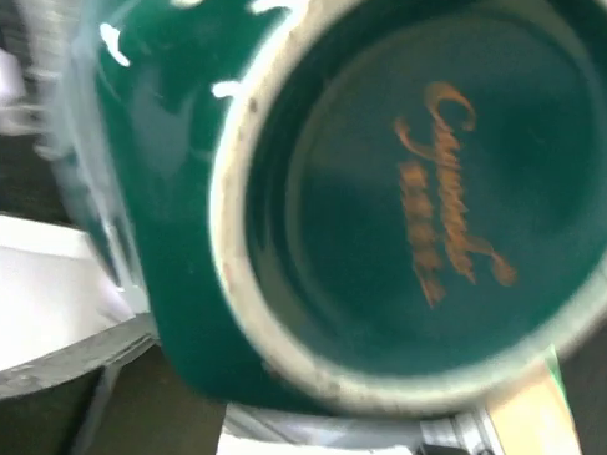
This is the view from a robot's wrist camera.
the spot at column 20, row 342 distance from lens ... 13 in
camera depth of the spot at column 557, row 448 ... 21 in
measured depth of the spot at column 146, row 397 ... 4 in
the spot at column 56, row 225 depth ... 11 in
